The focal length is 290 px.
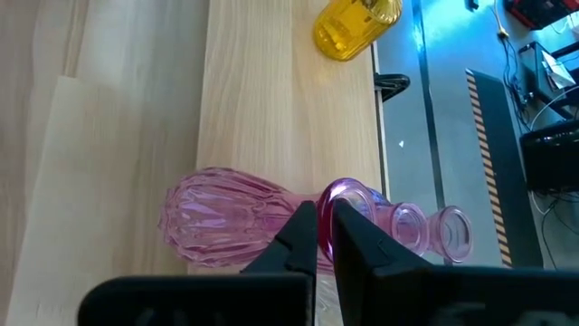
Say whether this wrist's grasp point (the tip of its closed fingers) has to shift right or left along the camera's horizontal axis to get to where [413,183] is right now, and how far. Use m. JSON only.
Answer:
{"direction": "right", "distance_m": 0.648}

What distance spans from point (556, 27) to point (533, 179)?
1.740 metres

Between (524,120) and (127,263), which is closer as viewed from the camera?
(127,263)

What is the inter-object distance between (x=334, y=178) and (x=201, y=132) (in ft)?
0.444

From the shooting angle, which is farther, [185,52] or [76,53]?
[185,52]

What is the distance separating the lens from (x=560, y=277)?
0.034m

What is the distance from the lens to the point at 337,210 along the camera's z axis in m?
0.095

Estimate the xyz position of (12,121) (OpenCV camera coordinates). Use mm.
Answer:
(-215, -31, 220)

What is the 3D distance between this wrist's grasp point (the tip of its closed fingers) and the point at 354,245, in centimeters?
4.0

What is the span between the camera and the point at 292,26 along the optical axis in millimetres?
312

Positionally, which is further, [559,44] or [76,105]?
[559,44]

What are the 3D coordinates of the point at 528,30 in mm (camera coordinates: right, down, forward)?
(2221, -1258, 2760)

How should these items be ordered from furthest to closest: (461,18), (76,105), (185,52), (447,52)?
(461,18), (447,52), (185,52), (76,105)

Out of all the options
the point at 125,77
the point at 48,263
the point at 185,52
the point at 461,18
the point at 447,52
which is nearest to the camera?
the point at 48,263

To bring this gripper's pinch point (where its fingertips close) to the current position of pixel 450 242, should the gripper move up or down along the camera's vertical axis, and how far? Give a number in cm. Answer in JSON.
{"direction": "down", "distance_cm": 3.3}

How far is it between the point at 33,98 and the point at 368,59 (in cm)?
33.2

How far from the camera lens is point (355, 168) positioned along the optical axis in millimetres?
312

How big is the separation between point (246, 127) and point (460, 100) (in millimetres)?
2129

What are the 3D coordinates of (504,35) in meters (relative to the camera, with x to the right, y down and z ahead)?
(1.812, -1.100, 2.514)

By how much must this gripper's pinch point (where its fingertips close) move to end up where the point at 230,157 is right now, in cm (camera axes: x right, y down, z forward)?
(-6.6, -2.3, 14.1)

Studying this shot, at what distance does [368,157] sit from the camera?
0.324 metres

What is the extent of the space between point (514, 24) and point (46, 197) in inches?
138.77

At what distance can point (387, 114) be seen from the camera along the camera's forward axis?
1646mm

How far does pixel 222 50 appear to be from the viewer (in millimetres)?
268

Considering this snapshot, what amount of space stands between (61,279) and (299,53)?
0.933ft

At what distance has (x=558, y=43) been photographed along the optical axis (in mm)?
2708

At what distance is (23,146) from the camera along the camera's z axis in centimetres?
22.0
